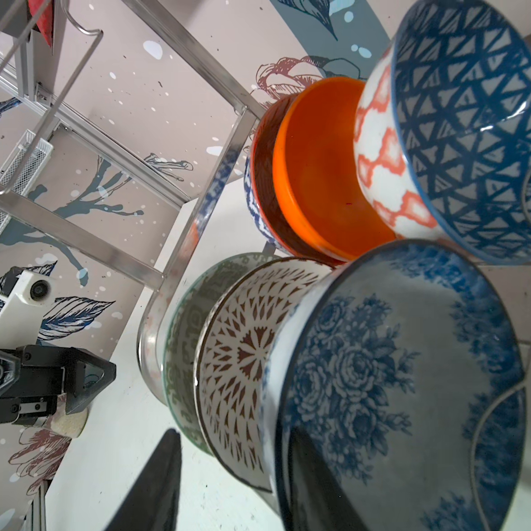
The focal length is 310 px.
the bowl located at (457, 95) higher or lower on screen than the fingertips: Higher.
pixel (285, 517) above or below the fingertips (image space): Below.
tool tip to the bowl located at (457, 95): 20.6 cm.
